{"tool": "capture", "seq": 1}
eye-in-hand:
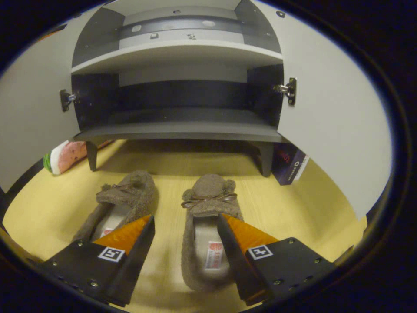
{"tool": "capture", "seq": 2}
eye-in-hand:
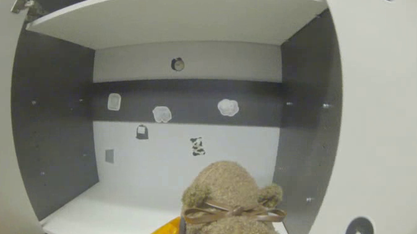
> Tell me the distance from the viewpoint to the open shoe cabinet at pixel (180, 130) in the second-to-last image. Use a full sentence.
Looking through the camera, the open shoe cabinet at pixel (180, 130) in the second-to-last image is about 232 mm away.
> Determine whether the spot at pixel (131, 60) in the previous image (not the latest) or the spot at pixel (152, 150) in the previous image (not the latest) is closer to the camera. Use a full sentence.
Looking at the spot at pixel (131, 60) in the previous image (not the latest) and the spot at pixel (152, 150) in the previous image (not the latest), the camera sits closer to the spot at pixel (131, 60) in the previous image (not the latest).
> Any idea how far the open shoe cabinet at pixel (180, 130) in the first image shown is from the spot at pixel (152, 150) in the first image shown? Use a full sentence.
From the open shoe cabinet at pixel (180, 130) in the first image shown to the spot at pixel (152, 150) in the first image shown it is 200 mm.
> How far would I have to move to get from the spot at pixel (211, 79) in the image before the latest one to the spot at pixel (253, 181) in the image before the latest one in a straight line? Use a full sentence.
The estimated distance from the spot at pixel (253, 181) in the image before the latest one to the spot at pixel (211, 79) in the image before the latest one is 406 mm.
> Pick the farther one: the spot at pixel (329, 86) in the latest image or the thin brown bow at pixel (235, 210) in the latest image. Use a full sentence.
Of the spot at pixel (329, 86) in the latest image and the thin brown bow at pixel (235, 210) in the latest image, the camera is farther from the spot at pixel (329, 86) in the latest image.
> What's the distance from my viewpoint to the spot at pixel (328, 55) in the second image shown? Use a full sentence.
In camera coordinates, the spot at pixel (328, 55) in the second image shown has a depth of 221 mm.
